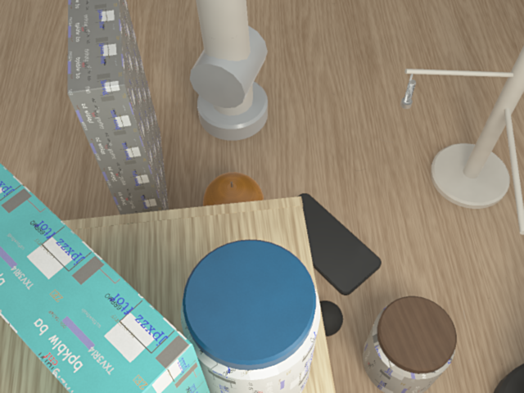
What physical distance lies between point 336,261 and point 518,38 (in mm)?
551

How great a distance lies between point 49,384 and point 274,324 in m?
0.22

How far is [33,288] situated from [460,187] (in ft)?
2.06

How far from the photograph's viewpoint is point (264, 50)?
80.7cm

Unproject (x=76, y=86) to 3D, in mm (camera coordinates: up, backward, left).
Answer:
(102, -522, 171)

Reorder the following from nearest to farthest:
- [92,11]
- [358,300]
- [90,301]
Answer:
[90,301] → [92,11] → [358,300]

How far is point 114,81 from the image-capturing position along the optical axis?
525 millimetres

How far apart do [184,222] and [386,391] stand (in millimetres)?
315

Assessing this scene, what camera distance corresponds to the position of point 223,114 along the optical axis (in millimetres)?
847

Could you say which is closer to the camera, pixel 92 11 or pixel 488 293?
pixel 92 11

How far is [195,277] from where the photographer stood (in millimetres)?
354

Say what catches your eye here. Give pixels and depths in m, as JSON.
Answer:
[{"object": "bolt", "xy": [407, 99], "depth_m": 0.641}, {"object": "jar", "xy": [251, 318], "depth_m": 0.339}]

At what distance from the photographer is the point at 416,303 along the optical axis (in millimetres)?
606

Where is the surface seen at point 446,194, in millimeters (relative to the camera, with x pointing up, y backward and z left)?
(3, -792, -258)

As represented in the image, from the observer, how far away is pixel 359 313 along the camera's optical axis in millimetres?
711

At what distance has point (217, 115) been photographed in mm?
845

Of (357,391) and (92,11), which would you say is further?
(357,391)

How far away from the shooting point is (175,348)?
0.996 feet
